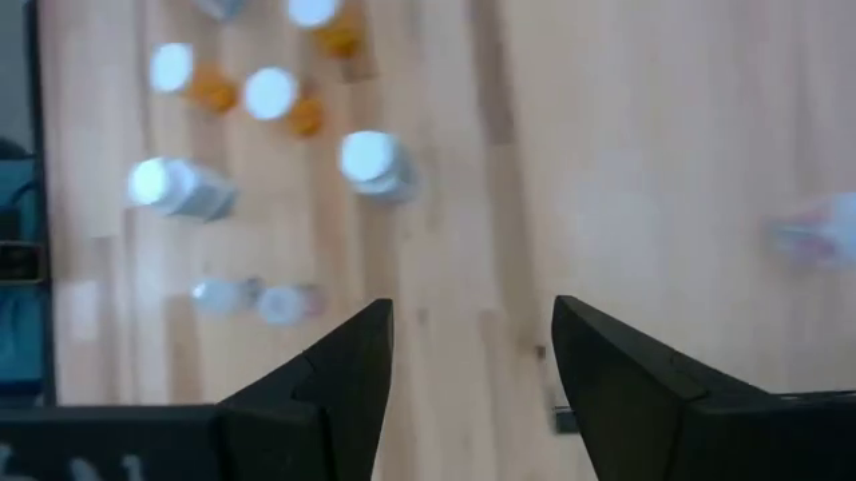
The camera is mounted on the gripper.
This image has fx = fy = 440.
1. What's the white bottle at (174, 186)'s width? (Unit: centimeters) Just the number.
4.8
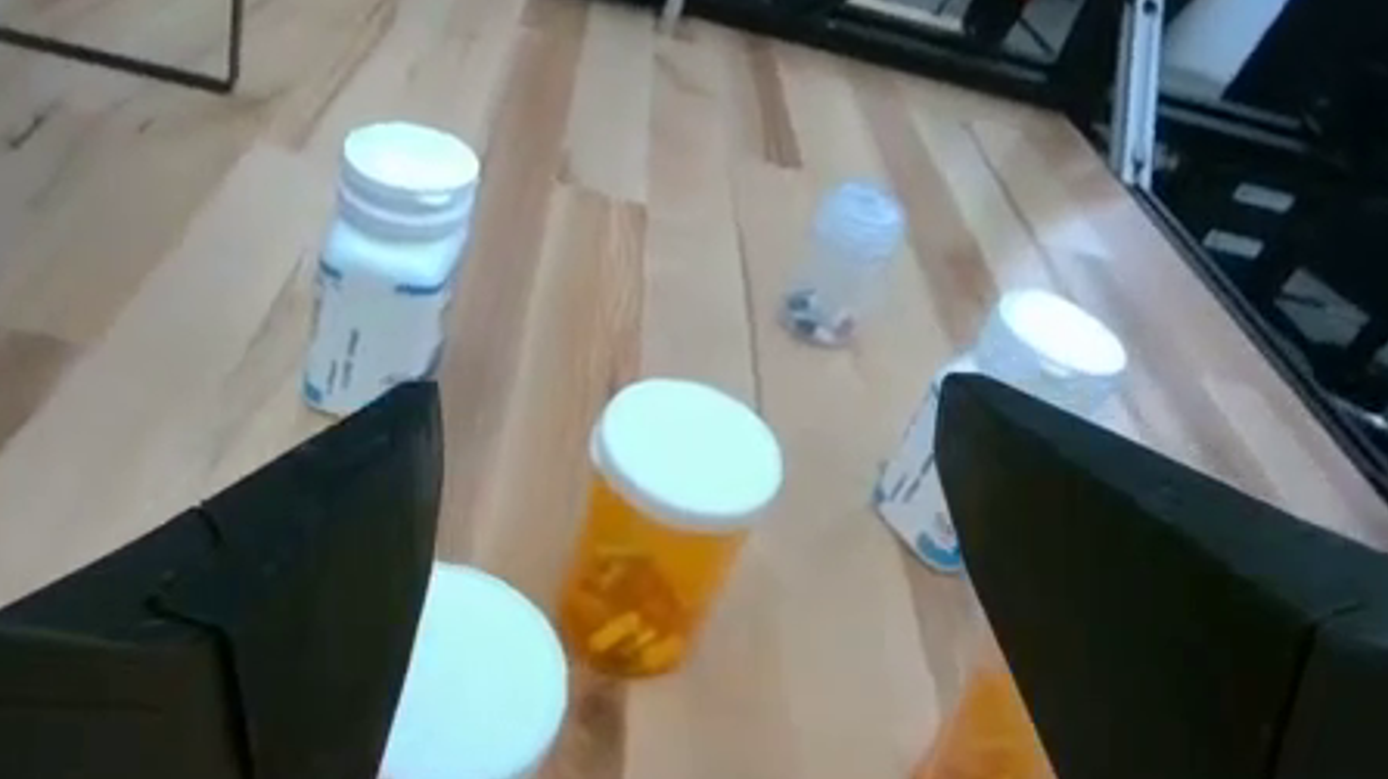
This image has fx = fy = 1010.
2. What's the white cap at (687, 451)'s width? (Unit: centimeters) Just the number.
4.3
